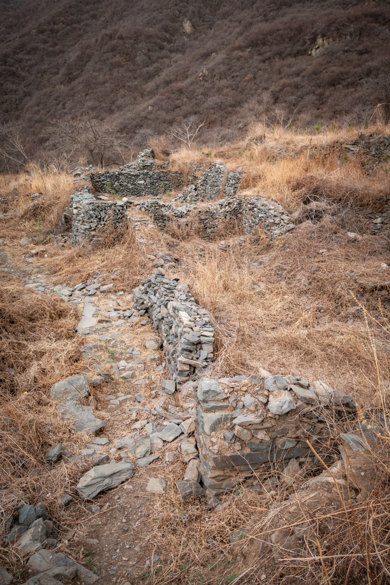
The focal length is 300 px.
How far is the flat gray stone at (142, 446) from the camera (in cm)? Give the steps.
Opposite edges: (143, 435), (142, 457)
Real size ≈ 20.4 cm
Size in the image = sqrt((143 - 142)^2 + (457 - 435)^2) = 22 px
Distance = focal length * real size / size in the image = 300 * 20.4 / 22 = 278.2 cm
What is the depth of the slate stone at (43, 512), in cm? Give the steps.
Opposite edges: (40, 502), (50, 520)
Real size ≈ 14.5 cm
Size in the image = sqrt((50 - 40)^2 + (520 - 502)^2) = 21 px
Distance = focal length * real size / size in the image = 300 * 14.5 / 21 = 207.1 cm
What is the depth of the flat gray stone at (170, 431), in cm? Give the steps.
Opposite edges: (162, 439), (179, 426)
Real size ≈ 20.8 cm
Size in the image = sqrt((179 - 162)^2 + (439 - 426)^2) = 21 px
Distance = focal length * real size / size in the image = 300 * 20.8 / 21 = 297.1 cm
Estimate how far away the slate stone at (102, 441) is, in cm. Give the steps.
Opposite edges: (92, 441), (109, 441)
Real size ≈ 16.6 cm
Size in the image = 109 - 92 = 17 px
Distance = focal length * real size / size in the image = 300 * 16.6 / 17 = 292.9 cm
